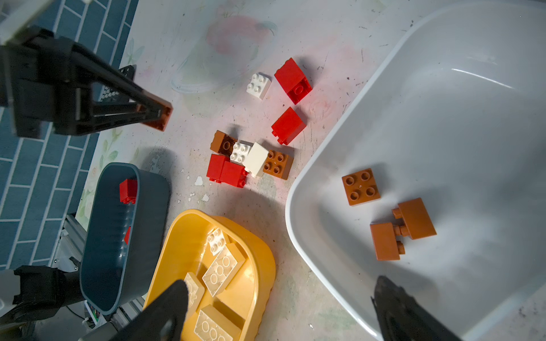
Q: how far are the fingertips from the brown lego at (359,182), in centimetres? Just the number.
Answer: 15.6
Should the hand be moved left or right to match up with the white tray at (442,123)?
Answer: right
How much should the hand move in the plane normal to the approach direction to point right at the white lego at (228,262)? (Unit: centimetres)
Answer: 6.8 left, 14.1 down
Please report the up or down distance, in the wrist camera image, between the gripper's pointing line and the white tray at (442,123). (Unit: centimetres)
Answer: 4.4 up
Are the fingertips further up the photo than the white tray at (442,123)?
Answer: no
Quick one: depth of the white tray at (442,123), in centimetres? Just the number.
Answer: 19.9
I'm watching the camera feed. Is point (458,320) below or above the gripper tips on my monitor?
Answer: below
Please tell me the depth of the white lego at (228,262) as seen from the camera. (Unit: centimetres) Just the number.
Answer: 27.9
